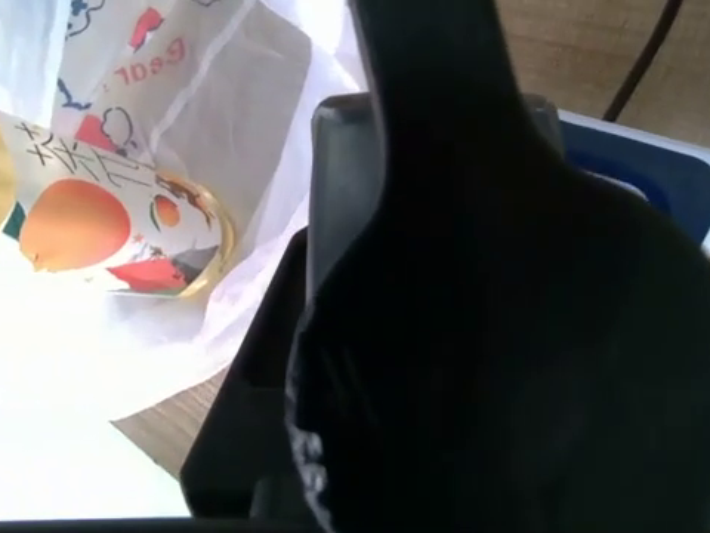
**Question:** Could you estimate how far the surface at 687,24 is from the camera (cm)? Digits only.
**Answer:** 17.5

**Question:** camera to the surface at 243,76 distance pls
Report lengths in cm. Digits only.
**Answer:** 26.9

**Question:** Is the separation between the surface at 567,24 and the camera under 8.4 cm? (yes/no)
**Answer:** no

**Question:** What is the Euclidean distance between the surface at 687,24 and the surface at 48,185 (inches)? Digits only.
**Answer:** 10.0

